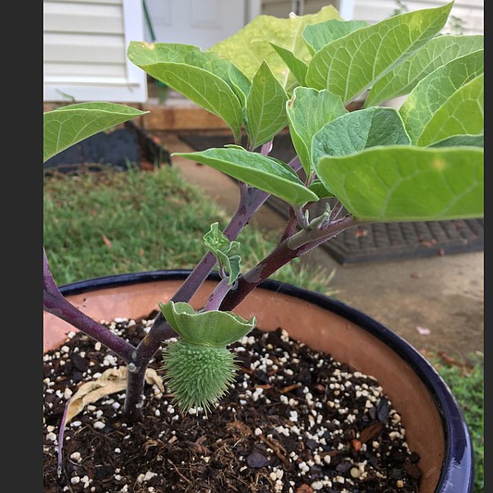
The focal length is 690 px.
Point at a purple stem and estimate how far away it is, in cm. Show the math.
Position in the image: (186, 294)
Edge pixels: (123, 411), (295, 157)
Span in pixels = √((295 − 123)² + (411 − 157)²) = 307 px
True span ≈ 19.7 cm
Depth = focal length × true span / span in pixels = 690 × 19.7 / 307 = 44.3 cm
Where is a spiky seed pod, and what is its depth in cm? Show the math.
Position in the image: (201, 353)
Edge pixels: (193, 406), (208, 311)
Span in pixels = √((208 − 193)² + (406 − 311)²) = 96 px
True span ≈ 5.7 cm
Depth = focal length × true span / span in pixels = 690 × 5.7 / 96 = 41.0 cm
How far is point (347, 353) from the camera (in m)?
0.53
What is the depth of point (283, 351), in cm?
54.7
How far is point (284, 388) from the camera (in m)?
0.52
